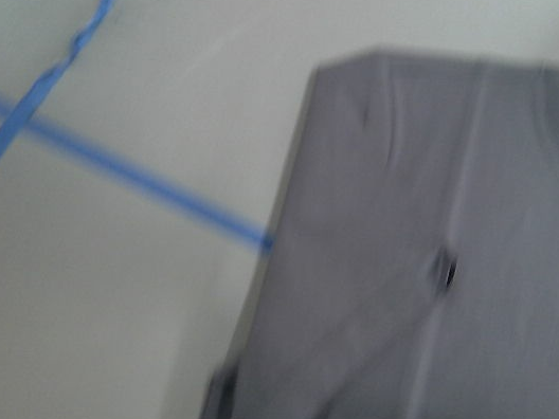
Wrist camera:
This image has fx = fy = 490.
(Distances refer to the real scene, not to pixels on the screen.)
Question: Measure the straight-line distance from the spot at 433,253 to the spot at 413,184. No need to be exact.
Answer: 46 millimeters.

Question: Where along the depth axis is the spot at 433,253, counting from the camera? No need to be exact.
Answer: 299 millimeters.

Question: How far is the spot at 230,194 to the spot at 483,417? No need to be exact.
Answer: 192 millimeters.

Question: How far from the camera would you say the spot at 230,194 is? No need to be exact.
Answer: 298 millimeters.

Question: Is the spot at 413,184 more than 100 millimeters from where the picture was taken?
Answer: Yes.

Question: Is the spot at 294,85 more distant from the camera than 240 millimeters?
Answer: Yes.

